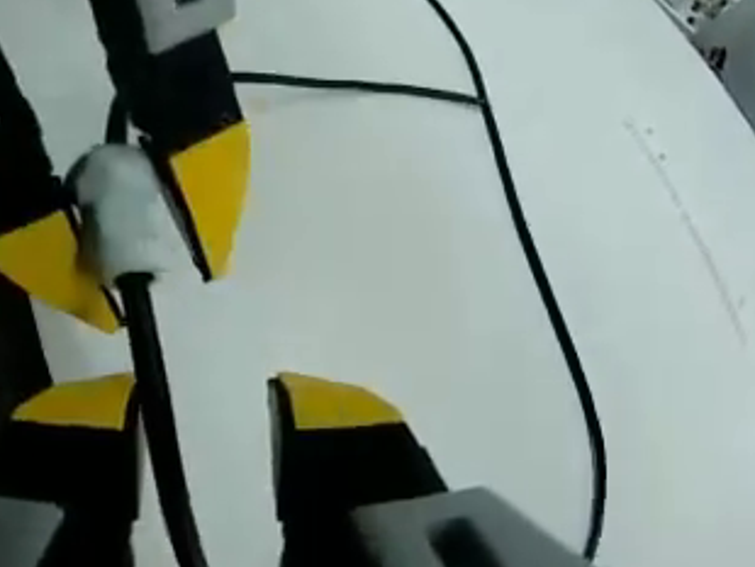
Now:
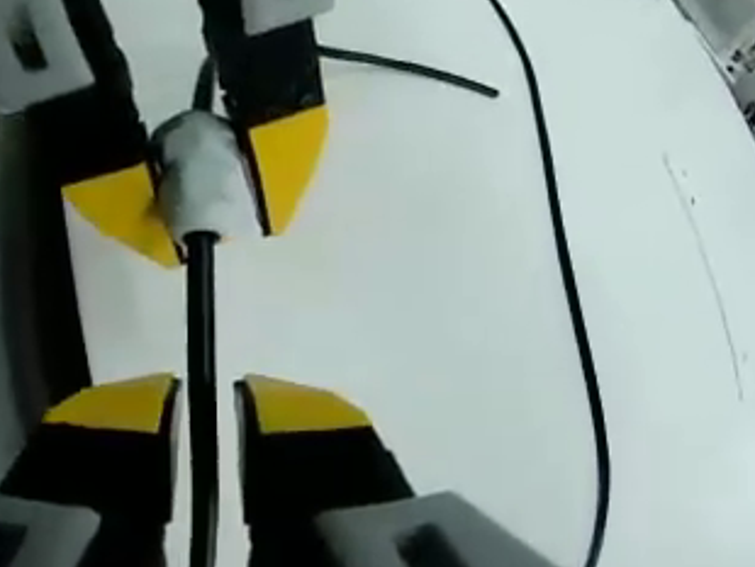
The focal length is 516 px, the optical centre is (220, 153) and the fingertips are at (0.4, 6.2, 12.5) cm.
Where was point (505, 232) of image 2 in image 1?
[459, 222]
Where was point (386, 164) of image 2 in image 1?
[330, 178]
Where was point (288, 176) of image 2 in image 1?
[219, 206]
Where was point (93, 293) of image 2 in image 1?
[52, 343]
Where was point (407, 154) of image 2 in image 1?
[352, 165]
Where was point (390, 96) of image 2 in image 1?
[330, 111]
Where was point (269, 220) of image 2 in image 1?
[205, 259]
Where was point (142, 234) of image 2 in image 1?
[74, 292]
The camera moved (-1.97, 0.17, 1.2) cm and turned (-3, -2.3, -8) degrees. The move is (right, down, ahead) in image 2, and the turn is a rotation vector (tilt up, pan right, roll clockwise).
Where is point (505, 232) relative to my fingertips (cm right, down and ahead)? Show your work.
Same point in image 1: (459, 222)
Lens distortion: too large to triangulate
Estimated depth: about 28.5 cm
Right of the camera: about 17.9 cm
Down from the camera: about 4.9 cm
From the fingertips = (right, down, depth) - fingertips = (17.9, 4.9, 28.5) - (0.4, 6.2, 12.5) = (17.5, -1.3, 16.0) cm
Would closing now pinch that exact spot? no
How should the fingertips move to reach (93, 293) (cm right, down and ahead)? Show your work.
Same point in image 1: (52, 343)
Lens distortion: too large to triangulate
Estimated depth: about 20.8 cm
Right of the camera: about -5.3 cm
Down from the camera: about 5.9 cm
From the fingertips = (right, down, depth) - fingertips = (-5.3, 5.9, 20.8) - (0.4, 6.2, 12.5) = (-5.7, -0.3, 8.3) cm
Would closing now pinch that exact spot? no
